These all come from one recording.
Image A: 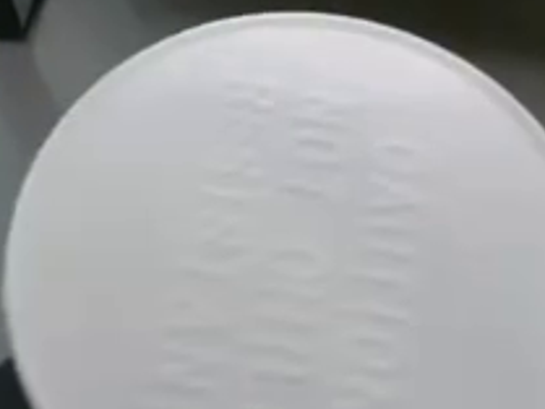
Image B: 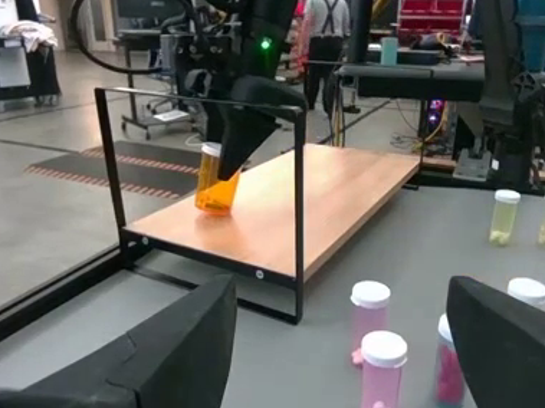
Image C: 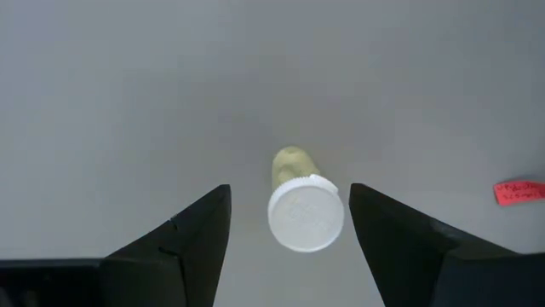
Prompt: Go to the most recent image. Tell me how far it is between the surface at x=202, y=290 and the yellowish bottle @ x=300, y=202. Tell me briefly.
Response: About 1.6 inches apart.

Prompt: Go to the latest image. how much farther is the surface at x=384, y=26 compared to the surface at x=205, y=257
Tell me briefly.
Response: Approximately 2.5 inches.

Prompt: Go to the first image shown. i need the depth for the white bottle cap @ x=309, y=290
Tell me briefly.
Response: Maybe 2.6 inches.

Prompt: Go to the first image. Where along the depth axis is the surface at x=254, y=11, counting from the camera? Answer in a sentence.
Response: It's roughly 6.7 inches from the lens.

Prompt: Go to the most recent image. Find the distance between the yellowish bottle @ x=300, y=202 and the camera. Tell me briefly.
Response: Around 3.7 inches.

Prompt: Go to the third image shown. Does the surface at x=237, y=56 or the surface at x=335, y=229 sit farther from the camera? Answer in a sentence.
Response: The surface at x=237, y=56 is more distant.

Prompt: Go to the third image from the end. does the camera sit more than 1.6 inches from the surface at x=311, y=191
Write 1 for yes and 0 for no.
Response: 1

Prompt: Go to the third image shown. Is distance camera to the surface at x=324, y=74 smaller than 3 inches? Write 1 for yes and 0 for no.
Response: 0

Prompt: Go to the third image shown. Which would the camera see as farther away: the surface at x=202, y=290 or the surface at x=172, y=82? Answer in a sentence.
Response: The surface at x=172, y=82 is more distant.

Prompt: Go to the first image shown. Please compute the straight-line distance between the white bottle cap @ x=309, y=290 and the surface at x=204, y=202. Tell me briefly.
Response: About 0.4 inches apart.

